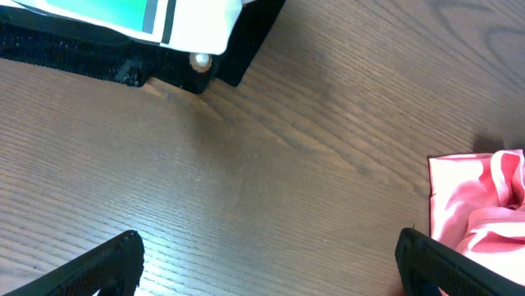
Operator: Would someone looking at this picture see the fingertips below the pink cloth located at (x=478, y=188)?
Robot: Yes.
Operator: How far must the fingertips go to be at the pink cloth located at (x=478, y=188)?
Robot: About 36.1cm.
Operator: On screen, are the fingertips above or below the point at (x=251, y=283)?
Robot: Above.
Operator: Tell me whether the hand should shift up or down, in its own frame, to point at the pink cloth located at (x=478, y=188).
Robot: Down.
